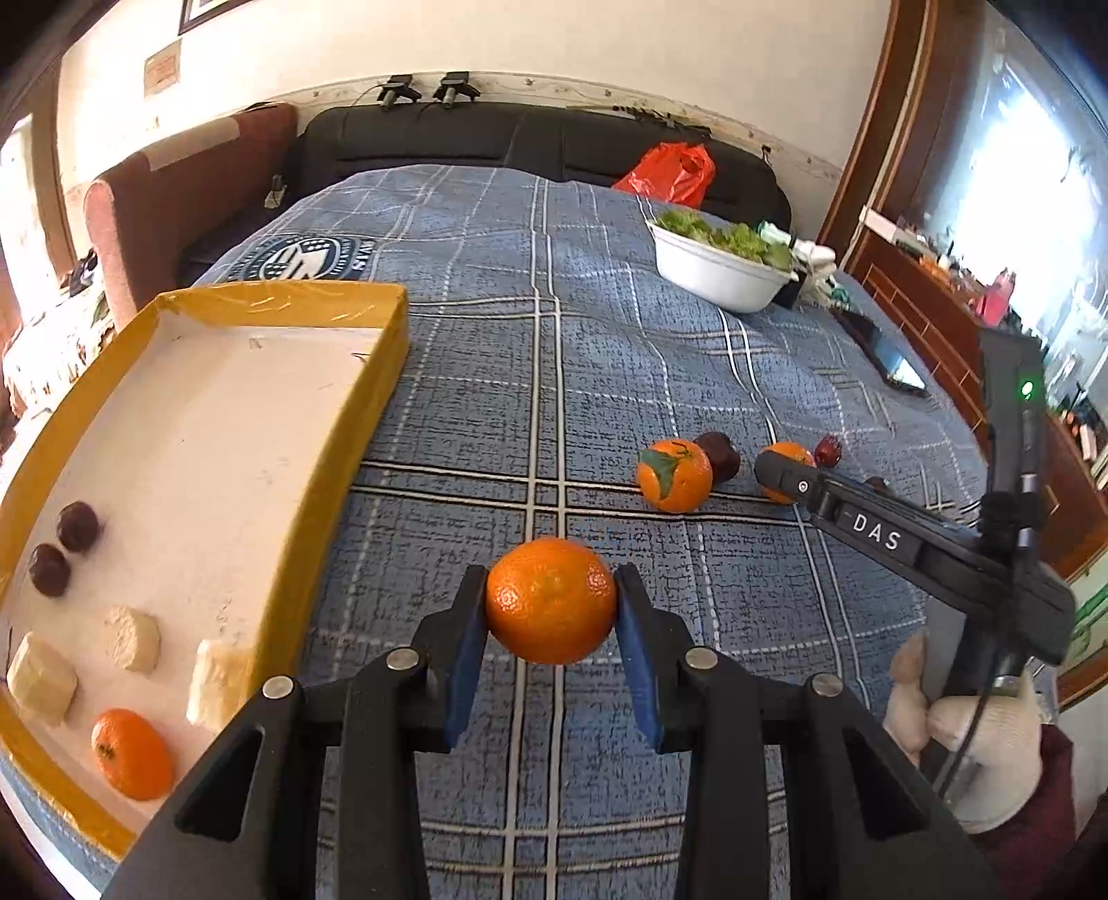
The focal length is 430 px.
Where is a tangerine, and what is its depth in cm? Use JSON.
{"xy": [548, 592], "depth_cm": 10.0}
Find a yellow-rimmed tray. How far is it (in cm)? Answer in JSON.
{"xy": [217, 435], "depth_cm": 18.4}
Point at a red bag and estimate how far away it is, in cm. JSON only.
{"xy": [675, 173], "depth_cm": 84.9}
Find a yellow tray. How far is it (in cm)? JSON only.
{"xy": [271, 311], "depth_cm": 23.4}
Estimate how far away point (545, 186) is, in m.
0.53
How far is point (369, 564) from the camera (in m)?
0.16
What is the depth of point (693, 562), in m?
0.19
